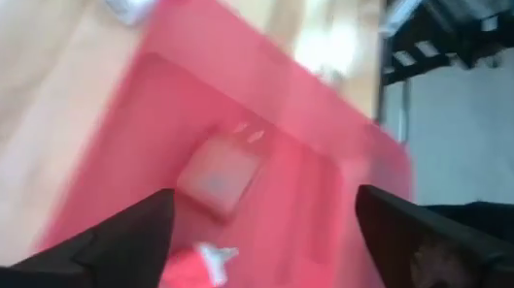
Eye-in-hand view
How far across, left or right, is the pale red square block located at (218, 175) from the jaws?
Left by 2.6cm.
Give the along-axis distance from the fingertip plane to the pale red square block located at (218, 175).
10.3cm.
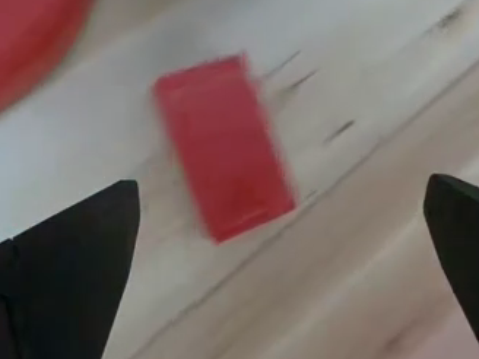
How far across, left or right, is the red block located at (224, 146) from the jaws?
Left by 1.8cm.
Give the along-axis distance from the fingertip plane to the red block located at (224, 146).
5.9cm.
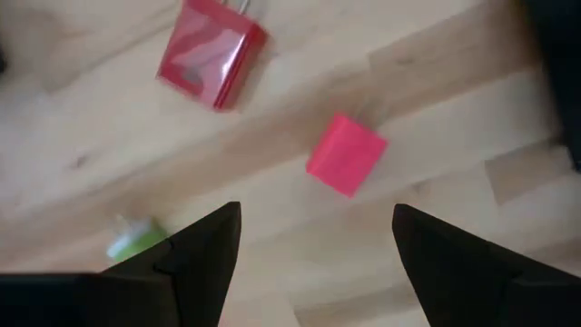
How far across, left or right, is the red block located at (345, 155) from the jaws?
Right by 2.0cm.
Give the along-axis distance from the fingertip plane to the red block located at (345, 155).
6.2cm.
